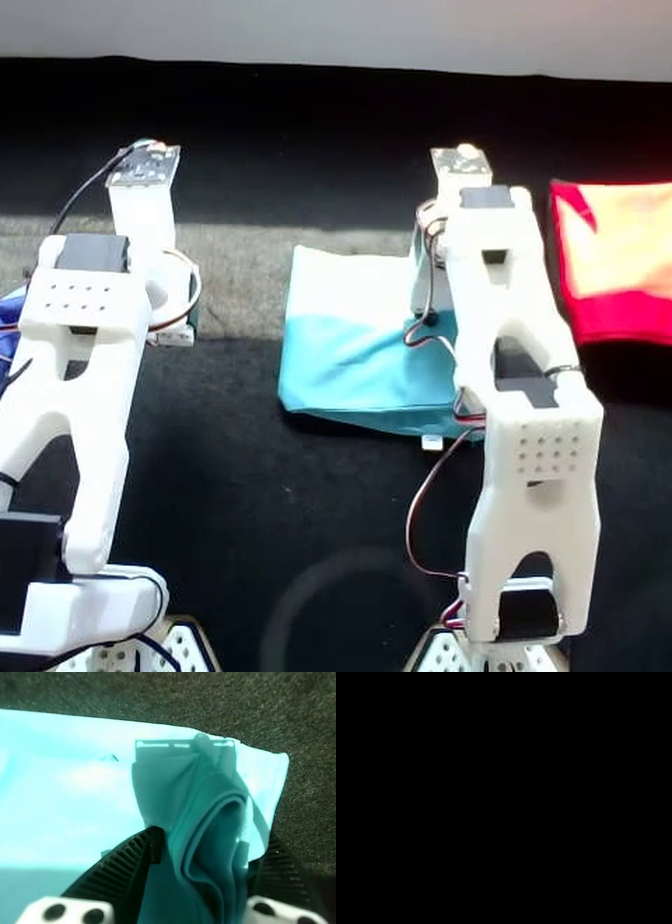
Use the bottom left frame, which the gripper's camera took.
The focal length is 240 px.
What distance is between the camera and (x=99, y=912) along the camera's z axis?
7.8 centimetres

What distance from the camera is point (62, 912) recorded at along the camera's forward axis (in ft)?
0.252

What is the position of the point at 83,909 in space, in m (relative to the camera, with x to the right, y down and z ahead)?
(-0.030, 0.036, 0.078)

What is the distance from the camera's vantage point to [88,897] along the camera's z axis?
86mm

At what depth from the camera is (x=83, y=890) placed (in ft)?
0.291

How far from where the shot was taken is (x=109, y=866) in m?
0.101

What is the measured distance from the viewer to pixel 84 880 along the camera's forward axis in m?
0.093

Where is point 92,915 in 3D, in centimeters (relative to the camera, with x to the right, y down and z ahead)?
(-2.7, 3.8, 7.8)

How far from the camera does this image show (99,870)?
98 millimetres

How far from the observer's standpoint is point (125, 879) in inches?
3.76

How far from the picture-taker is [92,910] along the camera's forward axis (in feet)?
0.257
